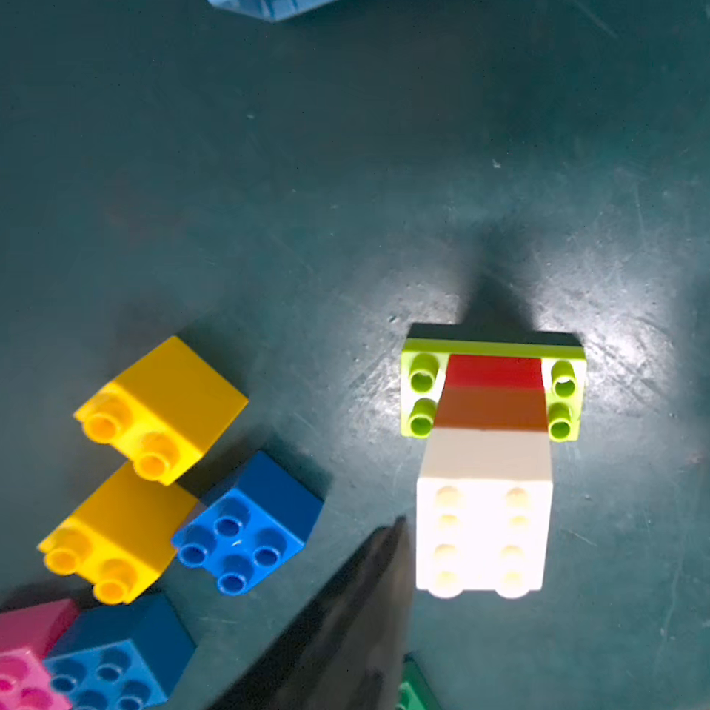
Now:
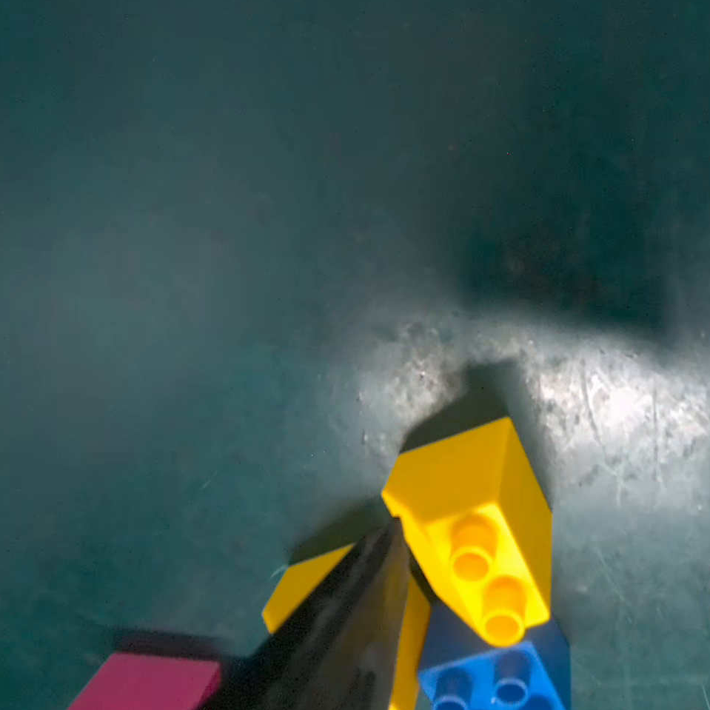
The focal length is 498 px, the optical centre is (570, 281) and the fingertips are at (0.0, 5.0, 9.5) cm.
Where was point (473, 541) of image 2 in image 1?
[105, 410]
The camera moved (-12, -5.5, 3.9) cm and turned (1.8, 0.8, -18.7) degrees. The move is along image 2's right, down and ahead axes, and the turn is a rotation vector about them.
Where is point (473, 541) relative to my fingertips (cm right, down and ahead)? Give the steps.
Match in image 1: (105, 410)
Lens distortion: small
Corrected for the turn = (105, 410) rotated by (-1.8, -0.8, 18.7) degrees = (70, 268)
Disparity in x = 70 - 473 = -403 px
Pixels from centre = 70 - 570 = -500 px
Depth = (focal length * move right - pixels from centre * move ahead) / disparity = (498 * (-12) - (-500) * 3.9) / (-403) = (-5976 - (-1950)) / (-403) = -4026 / (-403) = 10.0 cm
Right of the camera ~ -2.0 cm
Down from the camera ~ 4.9 cm
From the fingertips = (right, down, depth) - fingertips = (-2.0, 4.9, 10.0) - (0.0, 5.0, 9.5) = (-2.0, -0.1, 0.5) cm
Is that point where the fingertips would close? yes
